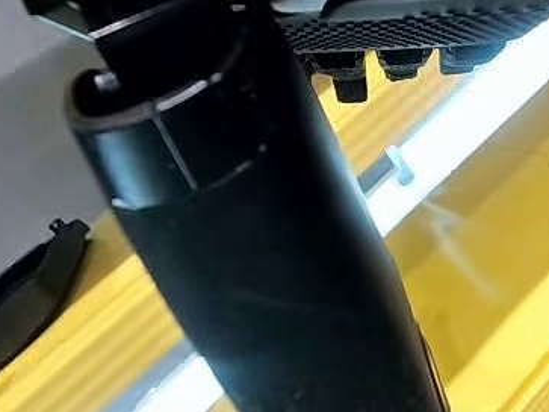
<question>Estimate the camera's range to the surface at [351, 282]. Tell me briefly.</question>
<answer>From the lens, the surface at [351, 282] is about 6.3 centimetres away.</answer>
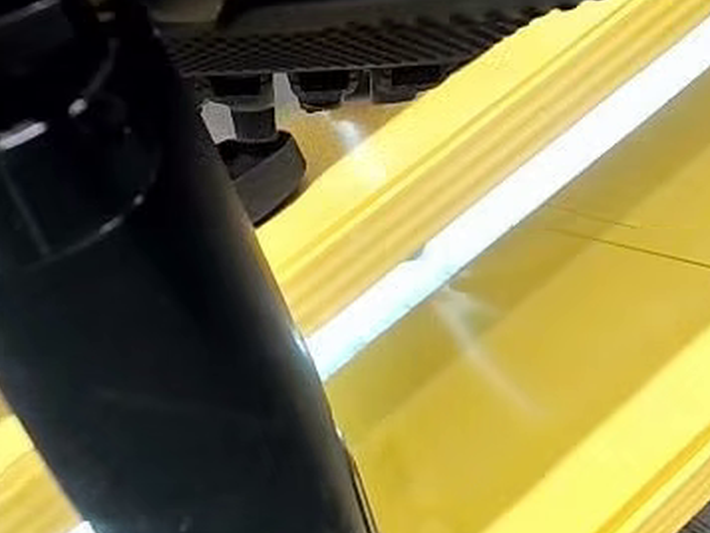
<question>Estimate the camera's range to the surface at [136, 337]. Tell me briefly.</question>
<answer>From the lens, the surface at [136, 337] is about 5.4 centimetres away.</answer>
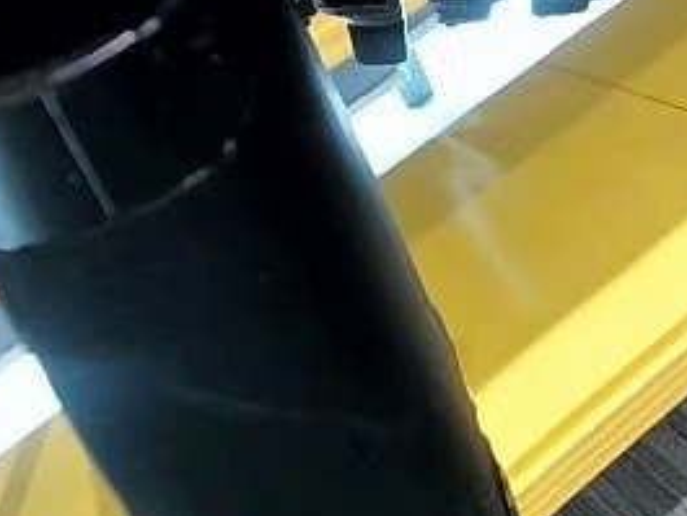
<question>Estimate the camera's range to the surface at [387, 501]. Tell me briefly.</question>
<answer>From the lens, the surface at [387, 501] is about 6.6 centimetres away.</answer>
